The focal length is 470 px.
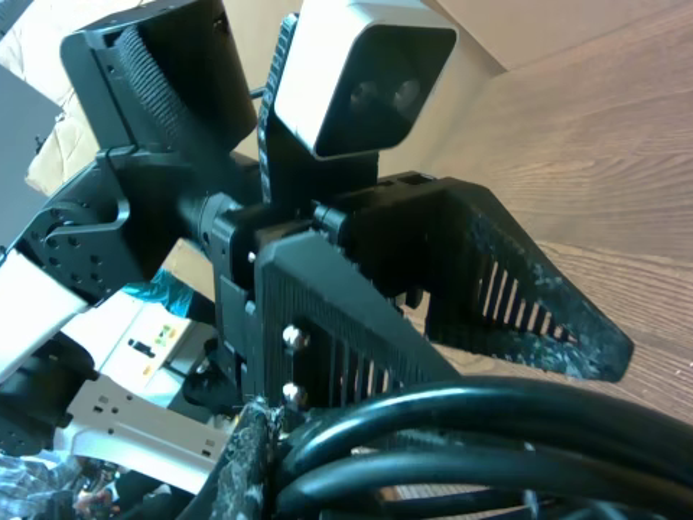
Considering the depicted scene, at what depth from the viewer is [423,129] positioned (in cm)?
104.3

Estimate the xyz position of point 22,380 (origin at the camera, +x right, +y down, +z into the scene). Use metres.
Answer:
(-0.278, 0.104, 0.376)

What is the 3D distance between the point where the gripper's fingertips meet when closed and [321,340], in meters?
0.034

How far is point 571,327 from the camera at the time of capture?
0.154 meters

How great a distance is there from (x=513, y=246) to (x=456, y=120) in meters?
0.959

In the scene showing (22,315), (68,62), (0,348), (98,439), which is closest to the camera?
(68,62)

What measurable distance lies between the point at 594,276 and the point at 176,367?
3470 mm

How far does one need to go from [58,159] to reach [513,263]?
37.40 inches

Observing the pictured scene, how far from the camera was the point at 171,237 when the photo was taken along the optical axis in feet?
0.779

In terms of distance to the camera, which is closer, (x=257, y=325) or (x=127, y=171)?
(x=257, y=325)

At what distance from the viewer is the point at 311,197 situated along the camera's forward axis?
165 millimetres

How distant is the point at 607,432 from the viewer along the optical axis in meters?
0.067

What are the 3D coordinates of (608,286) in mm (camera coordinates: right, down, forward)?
(255, 26, 484)

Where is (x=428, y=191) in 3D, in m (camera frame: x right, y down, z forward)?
(0.029, -0.025, 0.173)

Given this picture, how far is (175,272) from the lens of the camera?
36.73 inches

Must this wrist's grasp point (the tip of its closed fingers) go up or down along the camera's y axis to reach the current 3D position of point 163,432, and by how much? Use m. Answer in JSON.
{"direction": "down", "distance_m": 0.122}

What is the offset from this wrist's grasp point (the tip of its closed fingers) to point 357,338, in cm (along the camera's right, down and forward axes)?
(1.2, -1.5, 2.4)

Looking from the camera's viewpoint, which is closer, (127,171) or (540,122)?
(127,171)

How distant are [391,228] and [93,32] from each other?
0.134 meters

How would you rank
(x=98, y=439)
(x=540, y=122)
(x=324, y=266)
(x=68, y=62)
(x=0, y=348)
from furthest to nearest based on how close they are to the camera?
(x=540, y=122)
(x=98, y=439)
(x=0, y=348)
(x=68, y=62)
(x=324, y=266)

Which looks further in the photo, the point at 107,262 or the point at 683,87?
the point at 683,87

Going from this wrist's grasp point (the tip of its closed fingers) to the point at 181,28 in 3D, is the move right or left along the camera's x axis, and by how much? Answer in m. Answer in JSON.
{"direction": "left", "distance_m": 0.052}

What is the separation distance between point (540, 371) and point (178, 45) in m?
0.443

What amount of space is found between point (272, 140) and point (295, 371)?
75 mm

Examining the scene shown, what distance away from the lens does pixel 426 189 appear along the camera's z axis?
0.175m

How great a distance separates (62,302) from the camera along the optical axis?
0.863 feet

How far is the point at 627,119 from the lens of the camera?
61.1 cm
